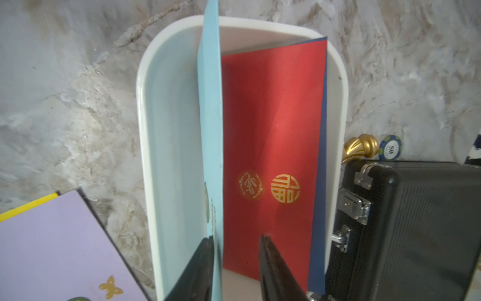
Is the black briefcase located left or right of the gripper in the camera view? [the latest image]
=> right
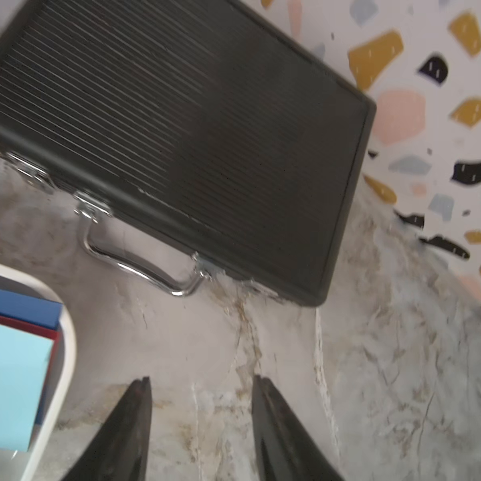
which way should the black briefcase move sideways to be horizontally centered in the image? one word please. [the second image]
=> right
